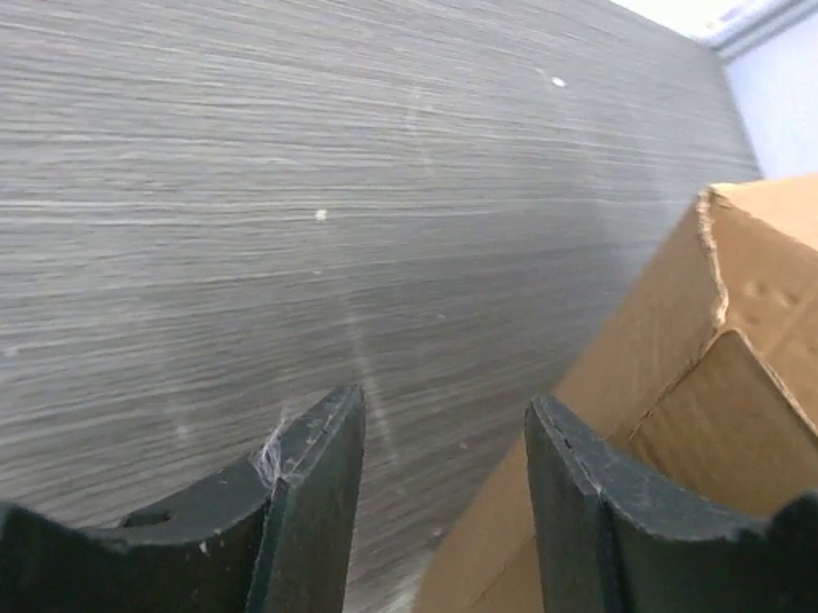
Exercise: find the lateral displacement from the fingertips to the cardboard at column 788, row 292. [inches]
right by 3.5 inches

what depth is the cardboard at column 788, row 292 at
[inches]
6.3 inches

